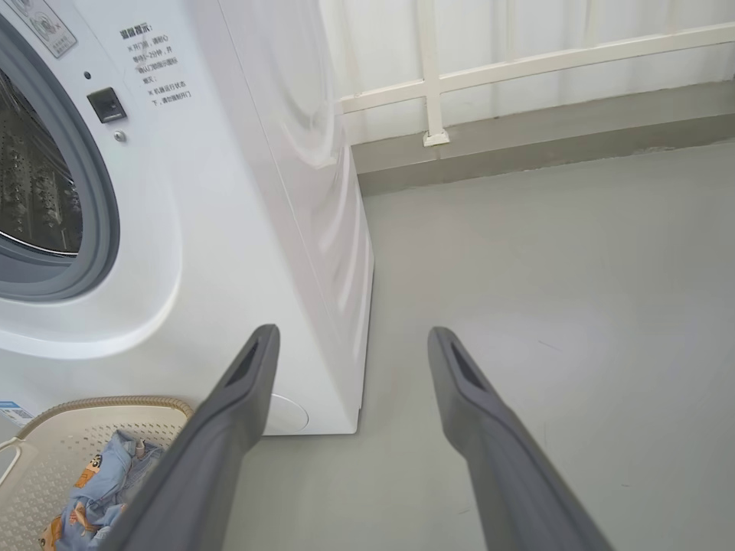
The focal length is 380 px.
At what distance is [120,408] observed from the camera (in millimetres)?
479

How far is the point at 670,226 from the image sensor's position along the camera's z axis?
71.6 centimetres

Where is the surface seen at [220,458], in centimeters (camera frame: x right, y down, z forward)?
(-2.5, 3.1, 6.4)

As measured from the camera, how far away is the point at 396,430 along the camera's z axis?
0.51 metres

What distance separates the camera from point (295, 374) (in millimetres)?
416

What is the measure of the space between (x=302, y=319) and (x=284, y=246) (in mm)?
78

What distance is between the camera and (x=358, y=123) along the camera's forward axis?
1.12m

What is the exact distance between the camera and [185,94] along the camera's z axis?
238mm

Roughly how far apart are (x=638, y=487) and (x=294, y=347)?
0.39 meters

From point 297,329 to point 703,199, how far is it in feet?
2.73

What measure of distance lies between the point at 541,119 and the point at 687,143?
0.33 m

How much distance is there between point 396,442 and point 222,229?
0.36 m

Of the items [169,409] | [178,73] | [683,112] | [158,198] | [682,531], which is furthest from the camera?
[683,112]

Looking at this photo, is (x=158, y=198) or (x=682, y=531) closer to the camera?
(x=158, y=198)

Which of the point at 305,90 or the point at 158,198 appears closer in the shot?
the point at 158,198

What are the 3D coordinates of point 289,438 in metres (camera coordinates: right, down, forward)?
(-0.109, 0.230, 0.534)

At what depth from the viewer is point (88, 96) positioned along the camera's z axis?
0.834 feet

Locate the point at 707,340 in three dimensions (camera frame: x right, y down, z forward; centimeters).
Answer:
(45.2, 8.6, 52.5)

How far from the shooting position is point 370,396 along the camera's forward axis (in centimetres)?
56.3

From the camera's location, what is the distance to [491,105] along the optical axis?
1.14 metres

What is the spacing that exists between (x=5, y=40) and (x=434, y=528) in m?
0.57

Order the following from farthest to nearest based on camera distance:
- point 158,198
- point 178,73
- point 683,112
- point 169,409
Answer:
point 683,112, point 169,409, point 158,198, point 178,73
